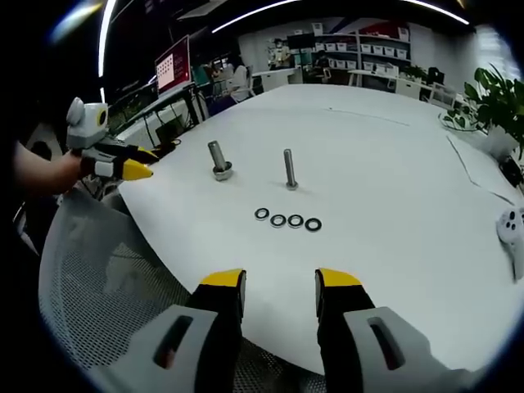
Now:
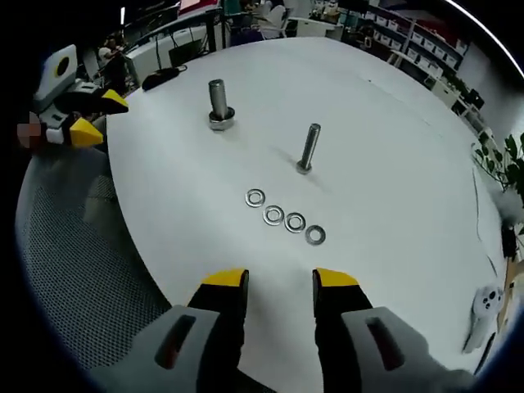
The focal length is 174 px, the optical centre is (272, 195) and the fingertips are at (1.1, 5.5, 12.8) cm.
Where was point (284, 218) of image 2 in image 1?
[286, 220]
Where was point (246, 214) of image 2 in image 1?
[256, 226]
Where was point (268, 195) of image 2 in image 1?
[270, 209]
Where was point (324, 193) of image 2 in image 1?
[314, 198]
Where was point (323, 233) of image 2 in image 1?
[319, 222]
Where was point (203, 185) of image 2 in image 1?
[220, 216]
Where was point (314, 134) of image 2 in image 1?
[288, 156]
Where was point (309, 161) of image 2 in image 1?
[294, 179]
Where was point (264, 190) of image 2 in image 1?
[267, 207]
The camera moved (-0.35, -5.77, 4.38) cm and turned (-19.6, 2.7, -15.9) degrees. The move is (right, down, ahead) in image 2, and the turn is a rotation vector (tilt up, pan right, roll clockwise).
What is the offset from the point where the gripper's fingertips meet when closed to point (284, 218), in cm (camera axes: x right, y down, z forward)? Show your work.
Match in image 1: (286, 220)
Lens distortion: small
With the camera's turn undone = (286, 220) rotated by (19.6, -2.7, 15.9) degrees = (279, 162)
Parallax in y = 162 − 218 = -56 px
Pixels from centre = 162 − 195 = -33 px
Depth = (focal length × move down − pixels from centre × move ahead) / parallax = (174 × (-5.77) − (-33) × 4.38) / (-56) = (-1003.98 − (-144.54)) / (-56) = -859.44 / (-56) = 15.3 cm
Right of the camera = (x − centre x) × depth / focal length = (284 − 272) × 15.3 / 174 = 1.1 cm
Down from the camera = (y − centre y) × depth / focal length = (218 − 195) × 15.3 / 174 = 2.0 cm
Offset = (right, down, depth) − fingertips = (1.1, 2.0, 15.3) − (1.1, 5.5, 12.8) = (0.0, -3.5, 2.5) cm
If I closed now, would that point be between the fingertips? no
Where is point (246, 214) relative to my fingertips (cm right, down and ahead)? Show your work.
Match in image 1: (256, 226)
Lens distortion: small
With the camera's turn undone = (256, 226) rotated by (19.6, -2.7, 15.9) degrees = (248, 160)
Parallax in y = 160 − 214 = -54 px
Pixels from centre = 160 − 195 = -35 px
Depth = (focal length × move down − pixels from centre × move ahead) / parallax = (174 × (-5.77) − (-35) × 4.38) / (-54) = (-1003.98 − (-153.3)) / (-54) = -850.68 / (-54) = 15.8 cm
Right of the camera = (x − centre x) × depth / focal length = (246 − 272) × 15.8 / 174 = -2.4 cm
Down from the camera = (y − centre y) × depth / focal length = (214 − 195) × 15.8 / 174 = 1.7 cm
Offset = (right, down, depth) − fingertips = (-2.4, 1.7, 15.8) − (1.1, 5.5, 12.8) = (-3.5, -3.8, 3.0) cm
If I closed now, would that point be between the fingertips? no
